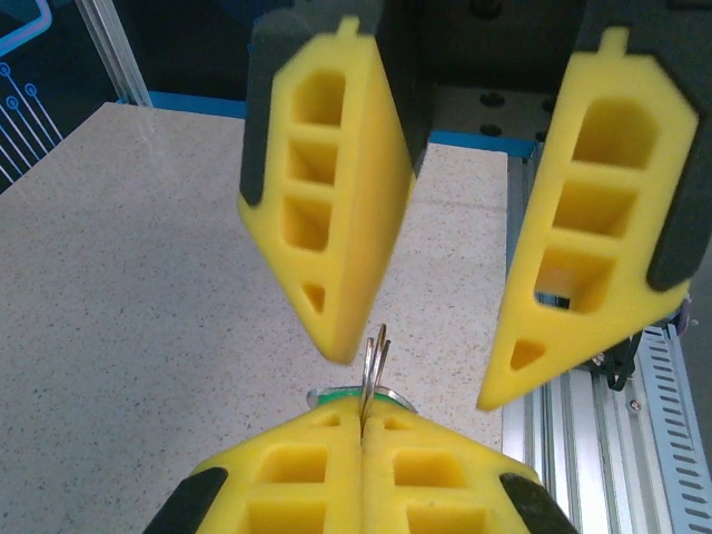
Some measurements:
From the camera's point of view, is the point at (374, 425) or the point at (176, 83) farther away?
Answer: the point at (176, 83)
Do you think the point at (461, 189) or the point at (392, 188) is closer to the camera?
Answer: the point at (392, 188)
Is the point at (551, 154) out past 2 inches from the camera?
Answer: yes
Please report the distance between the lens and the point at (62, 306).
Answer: 19.2 inches
